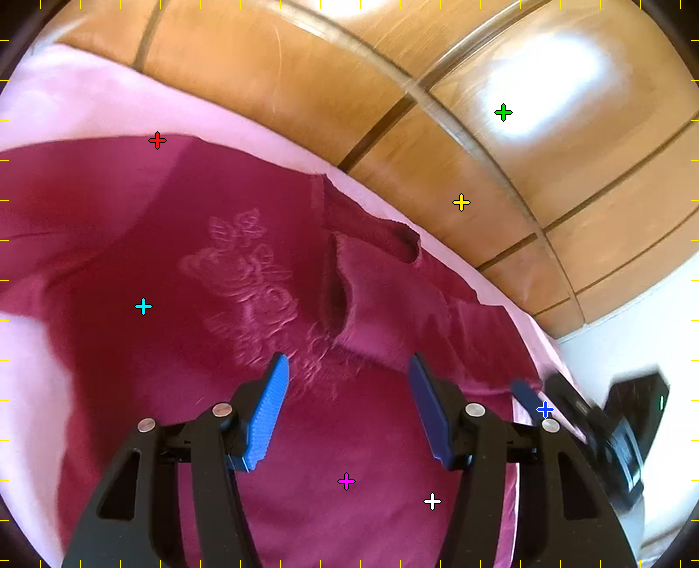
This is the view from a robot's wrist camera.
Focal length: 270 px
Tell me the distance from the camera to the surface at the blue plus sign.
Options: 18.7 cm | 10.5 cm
18.7 cm

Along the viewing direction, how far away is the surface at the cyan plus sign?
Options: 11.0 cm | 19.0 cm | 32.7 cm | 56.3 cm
11.0 cm

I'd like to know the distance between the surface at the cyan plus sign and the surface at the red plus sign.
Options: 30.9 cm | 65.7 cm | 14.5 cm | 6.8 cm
14.5 cm

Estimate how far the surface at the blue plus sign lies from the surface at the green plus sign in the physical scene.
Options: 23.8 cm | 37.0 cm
37.0 cm

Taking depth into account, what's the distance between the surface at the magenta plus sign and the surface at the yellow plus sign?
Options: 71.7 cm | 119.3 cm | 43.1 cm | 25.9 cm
43.1 cm

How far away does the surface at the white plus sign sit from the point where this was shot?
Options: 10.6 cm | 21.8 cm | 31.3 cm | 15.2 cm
15.2 cm

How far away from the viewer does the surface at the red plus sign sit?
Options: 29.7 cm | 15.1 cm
15.1 cm

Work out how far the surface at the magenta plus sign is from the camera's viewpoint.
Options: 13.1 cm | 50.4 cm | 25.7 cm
13.1 cm

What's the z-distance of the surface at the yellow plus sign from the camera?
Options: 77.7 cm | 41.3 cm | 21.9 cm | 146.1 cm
41.3 cm

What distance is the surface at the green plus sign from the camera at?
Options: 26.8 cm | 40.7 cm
26.8 cm

